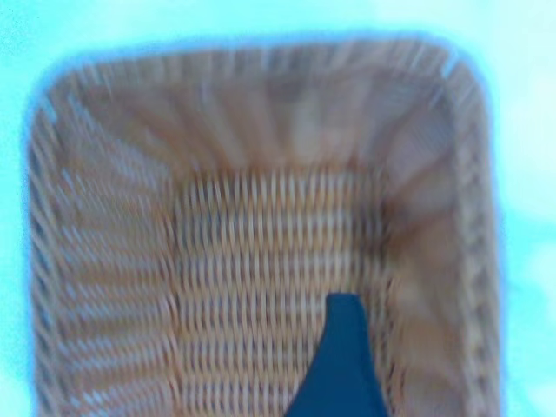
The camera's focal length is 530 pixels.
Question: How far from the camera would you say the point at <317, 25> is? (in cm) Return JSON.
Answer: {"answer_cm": 37.1}

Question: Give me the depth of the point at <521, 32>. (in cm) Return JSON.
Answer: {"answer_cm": 35.2}

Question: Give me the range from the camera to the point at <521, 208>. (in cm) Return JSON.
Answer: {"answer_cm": 35.2}

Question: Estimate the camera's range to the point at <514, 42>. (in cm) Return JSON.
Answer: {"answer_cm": 35.3}

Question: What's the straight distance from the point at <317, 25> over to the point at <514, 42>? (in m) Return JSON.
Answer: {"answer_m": 0.131}

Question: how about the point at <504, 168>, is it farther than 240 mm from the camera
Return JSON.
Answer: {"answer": true}

